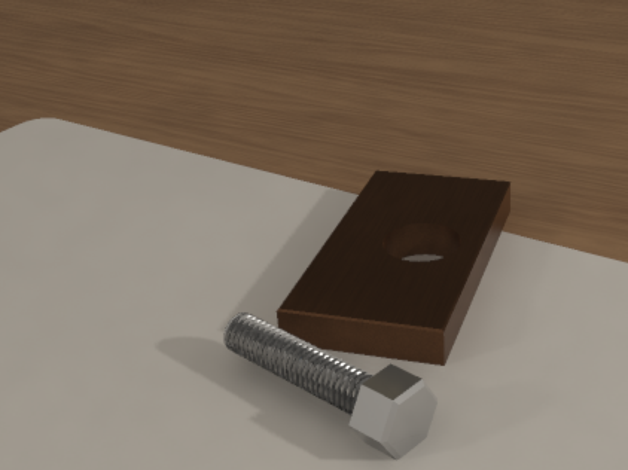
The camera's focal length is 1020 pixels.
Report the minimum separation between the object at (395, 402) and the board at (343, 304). 5 millimetres
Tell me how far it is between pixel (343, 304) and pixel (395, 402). 47 millimetres
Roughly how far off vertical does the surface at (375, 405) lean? 30°
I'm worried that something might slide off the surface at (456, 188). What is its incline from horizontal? 0°
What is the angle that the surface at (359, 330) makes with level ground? 90°
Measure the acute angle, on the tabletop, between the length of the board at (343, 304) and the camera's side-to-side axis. 70°
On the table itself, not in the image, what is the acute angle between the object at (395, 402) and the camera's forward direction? 42°
